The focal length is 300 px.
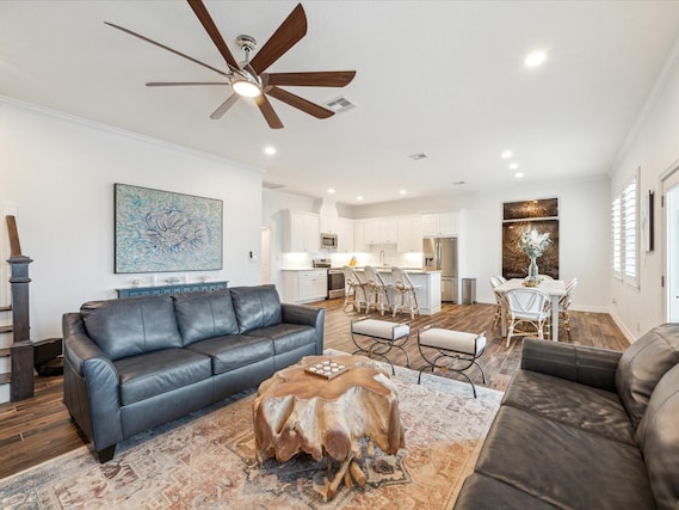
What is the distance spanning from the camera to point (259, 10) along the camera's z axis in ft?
6.90

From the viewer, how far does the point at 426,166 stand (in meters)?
5.73

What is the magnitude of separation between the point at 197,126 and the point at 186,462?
381 cm

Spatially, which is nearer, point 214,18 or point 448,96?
point 214,18

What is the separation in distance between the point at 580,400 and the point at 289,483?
66.4 inches

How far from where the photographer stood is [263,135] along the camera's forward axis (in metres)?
4.31

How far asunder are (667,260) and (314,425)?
3.57 meters

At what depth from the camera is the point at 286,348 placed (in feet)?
9.95

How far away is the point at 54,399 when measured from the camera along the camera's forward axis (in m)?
2.82

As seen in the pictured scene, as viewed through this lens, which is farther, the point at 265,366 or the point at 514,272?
the point at 514,272

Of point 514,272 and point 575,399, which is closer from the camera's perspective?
point 575,399

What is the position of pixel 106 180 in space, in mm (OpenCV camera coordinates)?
(-3128, -997, 4130)

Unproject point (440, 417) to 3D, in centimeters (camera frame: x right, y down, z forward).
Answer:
(80, 127, 234)

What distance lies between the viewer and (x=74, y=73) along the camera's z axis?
9.58 ft

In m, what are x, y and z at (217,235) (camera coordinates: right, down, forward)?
(-2.10, -0.33, 5.27)

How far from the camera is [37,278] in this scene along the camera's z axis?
3578mm

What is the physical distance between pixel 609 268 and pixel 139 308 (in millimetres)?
8247

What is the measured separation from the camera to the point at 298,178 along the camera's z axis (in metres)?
6.69

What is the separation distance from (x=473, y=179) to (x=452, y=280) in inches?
103

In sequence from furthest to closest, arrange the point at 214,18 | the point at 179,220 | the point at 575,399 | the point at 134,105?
the point at 179,220, the point at 134,105, the point at 214,18, the point at 575,399

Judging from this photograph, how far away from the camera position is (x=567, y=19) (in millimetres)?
2111

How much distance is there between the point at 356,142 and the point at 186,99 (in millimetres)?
2265

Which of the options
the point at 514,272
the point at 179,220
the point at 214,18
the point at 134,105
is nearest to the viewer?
the point at 214,18
